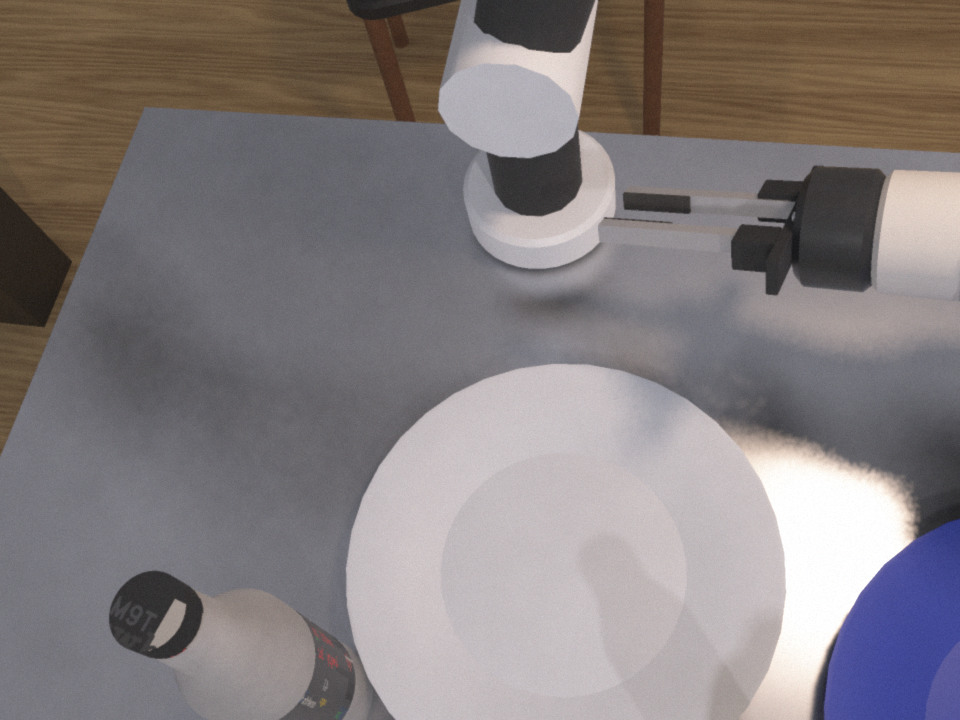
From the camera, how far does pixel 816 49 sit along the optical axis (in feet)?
5.580

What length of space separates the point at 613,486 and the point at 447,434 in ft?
0.353

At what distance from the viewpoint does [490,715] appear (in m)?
0.542

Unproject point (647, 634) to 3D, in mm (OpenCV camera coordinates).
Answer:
(95, 156, 555)

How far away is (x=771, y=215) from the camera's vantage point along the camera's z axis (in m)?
0.527

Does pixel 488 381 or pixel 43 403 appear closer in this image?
pixel 488 381

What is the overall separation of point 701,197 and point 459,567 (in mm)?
257

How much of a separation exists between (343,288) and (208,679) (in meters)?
0.340

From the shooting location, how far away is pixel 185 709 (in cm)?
57.8

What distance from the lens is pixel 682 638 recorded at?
1.804 ft

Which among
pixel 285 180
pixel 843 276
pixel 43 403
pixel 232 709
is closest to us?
pixel 232 709

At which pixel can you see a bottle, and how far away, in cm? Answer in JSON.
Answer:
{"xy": [240, 652], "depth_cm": 41.1}

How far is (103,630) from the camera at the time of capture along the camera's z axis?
1.989 feet

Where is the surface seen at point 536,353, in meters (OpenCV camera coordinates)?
(0.037, -0.004, 0.649)

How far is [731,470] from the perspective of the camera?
0.576 meters

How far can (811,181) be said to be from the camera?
18.87 inches

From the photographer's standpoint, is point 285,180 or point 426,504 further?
point 285,180

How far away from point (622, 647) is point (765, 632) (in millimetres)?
79
